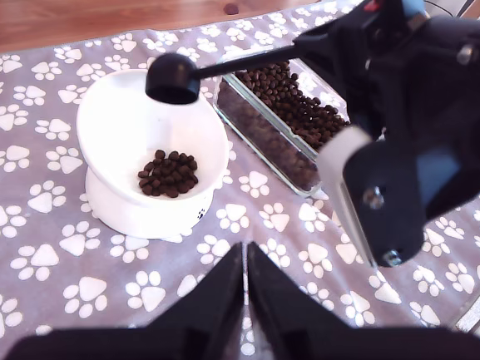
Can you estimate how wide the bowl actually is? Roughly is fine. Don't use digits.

thirteen centimetres

